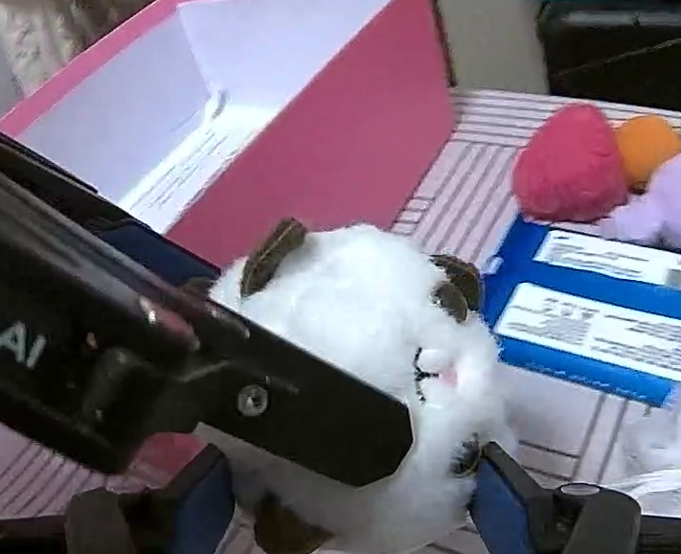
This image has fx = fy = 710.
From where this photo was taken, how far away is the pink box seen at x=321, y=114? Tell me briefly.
Estimated at 12.3 in.

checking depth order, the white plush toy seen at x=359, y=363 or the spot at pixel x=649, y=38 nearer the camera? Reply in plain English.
The white plush toy seen at x=359, y=363, by the look of it.

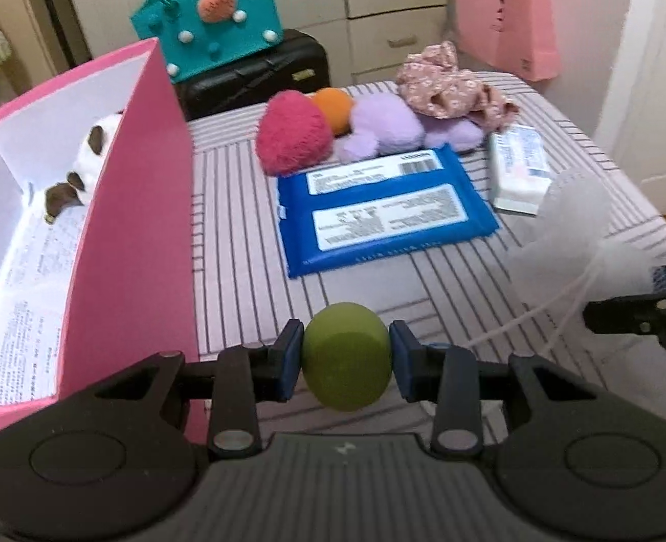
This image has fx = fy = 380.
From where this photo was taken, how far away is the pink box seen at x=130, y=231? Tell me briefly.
Estimated at 5.8 in.

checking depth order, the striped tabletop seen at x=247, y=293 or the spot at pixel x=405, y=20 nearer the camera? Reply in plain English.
The striped tabletop seen at x=247, y=293, by the look of it.

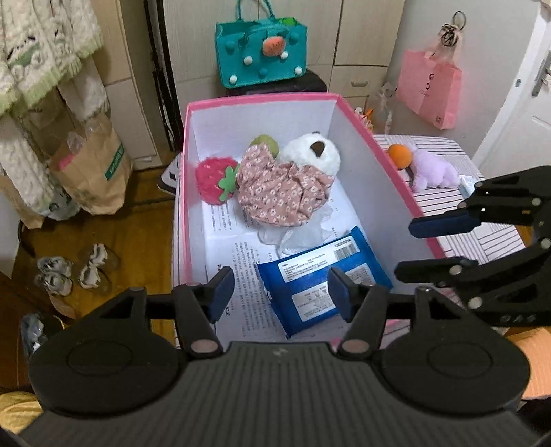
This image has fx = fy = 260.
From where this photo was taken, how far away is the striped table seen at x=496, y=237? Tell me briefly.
Estimated at 13.0 in.

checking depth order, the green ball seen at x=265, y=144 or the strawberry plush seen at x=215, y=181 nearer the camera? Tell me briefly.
The green ball, by the look of it.

